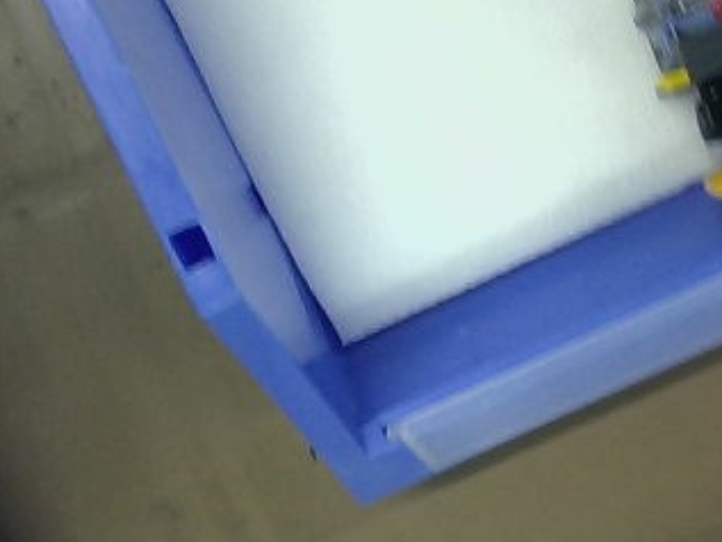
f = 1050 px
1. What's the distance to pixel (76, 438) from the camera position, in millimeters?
About 402 millimeters.
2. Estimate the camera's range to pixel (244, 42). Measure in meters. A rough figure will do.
It's roughly 0.37 meters from the lens.
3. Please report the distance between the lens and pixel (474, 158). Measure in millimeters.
The camera is 380 millimeters from pixel (474, 158).
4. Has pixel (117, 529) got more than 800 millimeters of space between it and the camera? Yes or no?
no
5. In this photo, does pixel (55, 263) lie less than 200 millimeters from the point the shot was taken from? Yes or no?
no
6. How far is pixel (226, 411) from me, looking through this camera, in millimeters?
The camera is 400 millimeters from pixel (226, 411).
